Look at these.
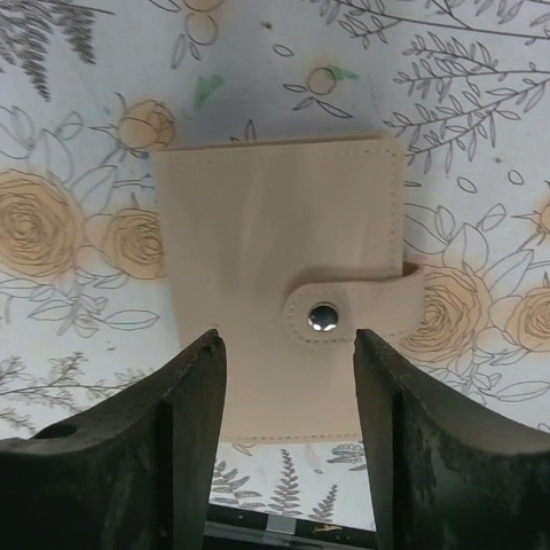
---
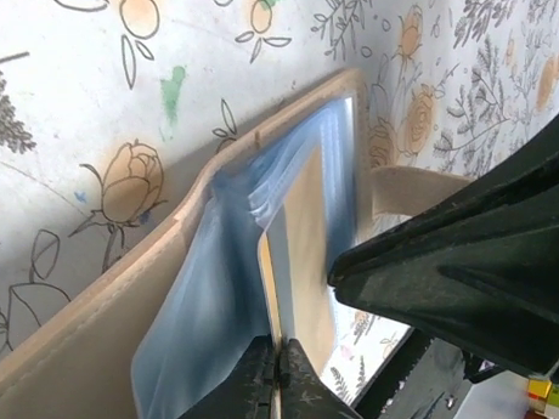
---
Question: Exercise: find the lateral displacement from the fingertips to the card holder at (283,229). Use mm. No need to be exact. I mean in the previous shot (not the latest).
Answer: 2 millimetres left

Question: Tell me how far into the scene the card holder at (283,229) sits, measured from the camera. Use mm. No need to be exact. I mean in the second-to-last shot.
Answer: roughly 150 millimetres

